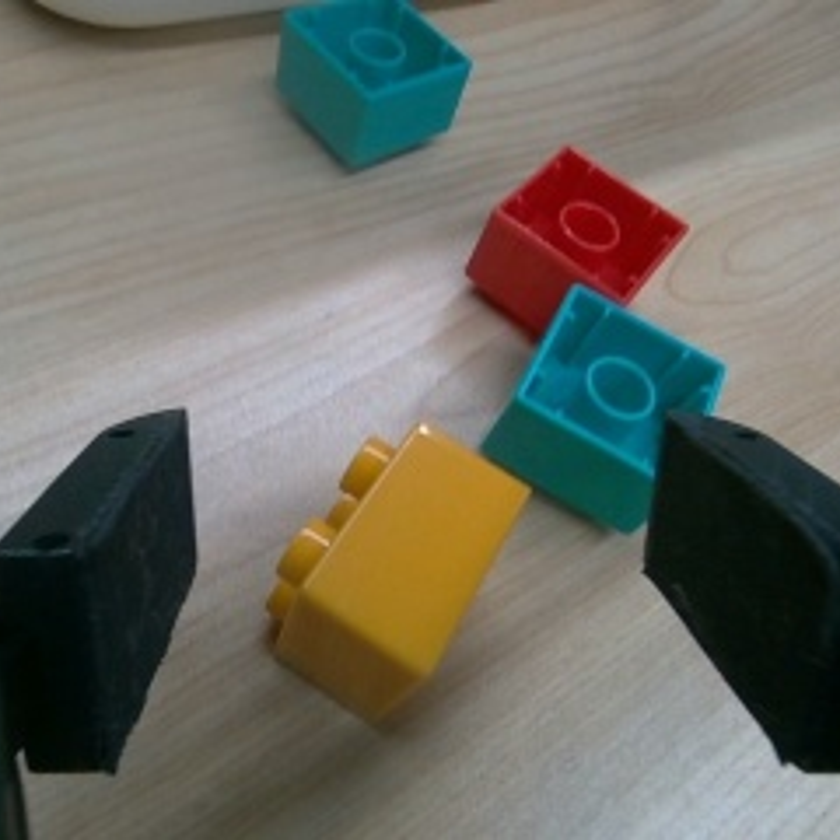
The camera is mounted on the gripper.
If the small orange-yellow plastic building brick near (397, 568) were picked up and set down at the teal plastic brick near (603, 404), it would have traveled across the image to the right.
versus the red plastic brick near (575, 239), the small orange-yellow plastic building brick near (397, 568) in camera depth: closer
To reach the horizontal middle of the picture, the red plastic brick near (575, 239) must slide left.
